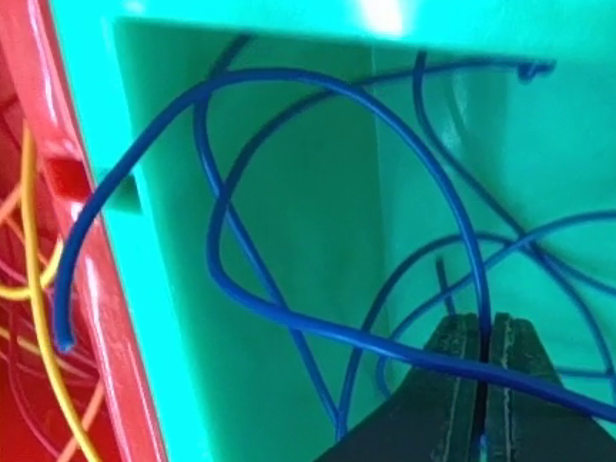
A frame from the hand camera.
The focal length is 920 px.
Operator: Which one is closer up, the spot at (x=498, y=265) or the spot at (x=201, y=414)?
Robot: spot at (x=201, y=414)
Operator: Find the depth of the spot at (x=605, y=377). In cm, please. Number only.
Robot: 20.6
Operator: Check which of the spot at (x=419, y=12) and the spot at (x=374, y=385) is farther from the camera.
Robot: spot at (x=374, y=385)
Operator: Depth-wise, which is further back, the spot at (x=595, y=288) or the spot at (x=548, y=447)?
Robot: spot at (x=595, y=288)
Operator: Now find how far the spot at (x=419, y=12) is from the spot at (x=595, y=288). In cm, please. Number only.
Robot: 11.4
